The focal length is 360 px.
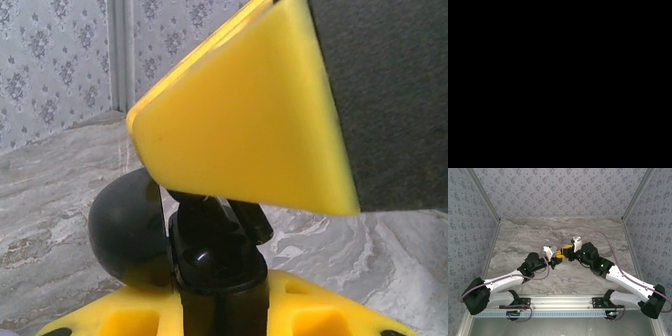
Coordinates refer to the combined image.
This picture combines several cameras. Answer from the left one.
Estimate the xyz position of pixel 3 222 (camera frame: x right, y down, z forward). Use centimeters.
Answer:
(-28.7, 7.1, 45.8)

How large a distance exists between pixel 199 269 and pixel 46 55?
2.307ft

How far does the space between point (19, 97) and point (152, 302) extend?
679mm

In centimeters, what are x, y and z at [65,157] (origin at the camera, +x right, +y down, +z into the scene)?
(-27.5, -1.8, 61.3)

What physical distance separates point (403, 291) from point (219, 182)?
445mm

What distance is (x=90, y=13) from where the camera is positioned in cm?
71.6

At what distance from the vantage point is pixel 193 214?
9.0cm

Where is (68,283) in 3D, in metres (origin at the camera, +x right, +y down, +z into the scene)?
(-0.169, 0.126, 0.387)

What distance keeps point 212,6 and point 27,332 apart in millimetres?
610

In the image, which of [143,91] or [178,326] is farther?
[143,91]

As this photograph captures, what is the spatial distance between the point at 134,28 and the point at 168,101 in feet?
2.64

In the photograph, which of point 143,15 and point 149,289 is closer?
point 149,289

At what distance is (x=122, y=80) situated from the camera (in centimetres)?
83.4

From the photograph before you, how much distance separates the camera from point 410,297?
420mm

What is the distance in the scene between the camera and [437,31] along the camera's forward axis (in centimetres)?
5.3

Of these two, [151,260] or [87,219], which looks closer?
[151,260]

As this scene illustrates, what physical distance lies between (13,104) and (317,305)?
692 millimetres

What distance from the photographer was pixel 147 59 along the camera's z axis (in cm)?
80.3

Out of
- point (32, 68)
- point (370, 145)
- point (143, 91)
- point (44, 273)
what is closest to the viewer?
point (370, 145)

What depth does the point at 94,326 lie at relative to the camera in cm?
6.3

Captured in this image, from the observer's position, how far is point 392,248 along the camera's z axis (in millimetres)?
492

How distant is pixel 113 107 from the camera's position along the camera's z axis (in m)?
0.86

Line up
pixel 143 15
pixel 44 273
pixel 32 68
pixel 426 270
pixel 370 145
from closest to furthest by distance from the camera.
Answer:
1. pixel 370 145
2. pixel 44 273
3. pixel 426 270
4. pixel 32 68
5. pixel 143 15
